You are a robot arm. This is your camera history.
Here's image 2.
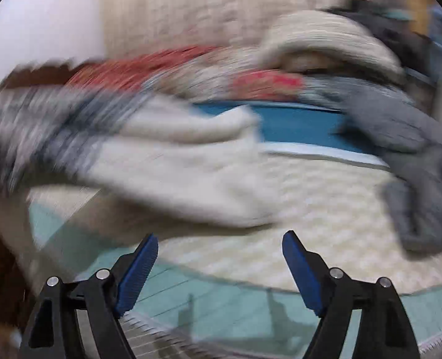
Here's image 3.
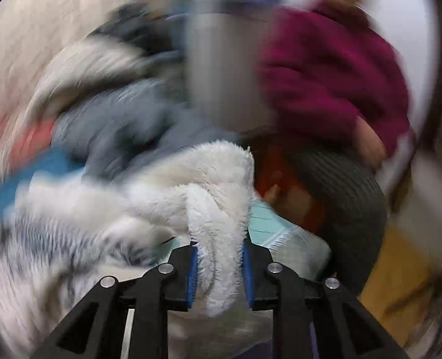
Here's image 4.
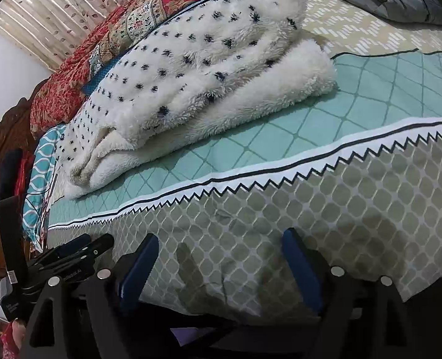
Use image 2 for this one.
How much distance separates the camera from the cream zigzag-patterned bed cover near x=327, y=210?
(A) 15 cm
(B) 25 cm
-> B
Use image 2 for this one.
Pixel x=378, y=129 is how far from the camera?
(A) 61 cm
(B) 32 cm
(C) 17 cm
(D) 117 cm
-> B
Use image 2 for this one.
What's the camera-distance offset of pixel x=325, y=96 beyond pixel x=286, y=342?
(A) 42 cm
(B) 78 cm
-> A
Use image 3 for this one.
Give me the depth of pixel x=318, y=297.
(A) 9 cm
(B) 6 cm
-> B
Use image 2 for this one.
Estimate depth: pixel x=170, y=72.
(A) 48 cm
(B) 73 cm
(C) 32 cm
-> B
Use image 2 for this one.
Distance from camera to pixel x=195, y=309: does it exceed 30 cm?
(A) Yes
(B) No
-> B
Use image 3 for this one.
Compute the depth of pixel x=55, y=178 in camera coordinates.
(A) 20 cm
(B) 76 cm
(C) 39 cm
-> C
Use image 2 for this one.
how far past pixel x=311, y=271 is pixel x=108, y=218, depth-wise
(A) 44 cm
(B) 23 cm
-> B
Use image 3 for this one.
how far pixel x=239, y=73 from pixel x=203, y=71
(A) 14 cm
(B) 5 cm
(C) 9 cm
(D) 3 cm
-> A
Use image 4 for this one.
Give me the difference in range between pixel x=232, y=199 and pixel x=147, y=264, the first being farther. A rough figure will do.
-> 4 cm
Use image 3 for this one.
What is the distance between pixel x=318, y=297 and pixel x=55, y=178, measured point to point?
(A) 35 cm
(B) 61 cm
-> B
